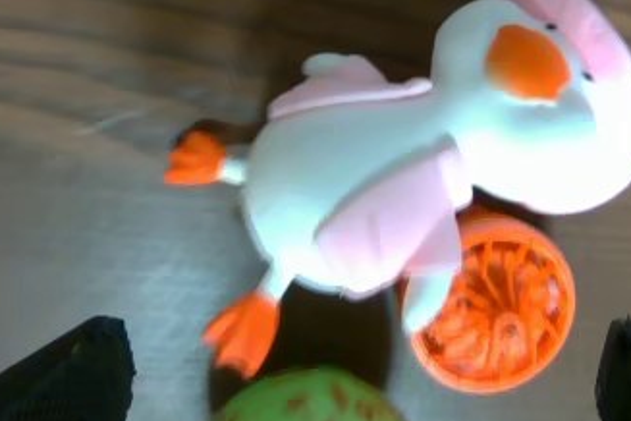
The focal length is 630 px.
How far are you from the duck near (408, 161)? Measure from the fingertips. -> 5.6 centimetres
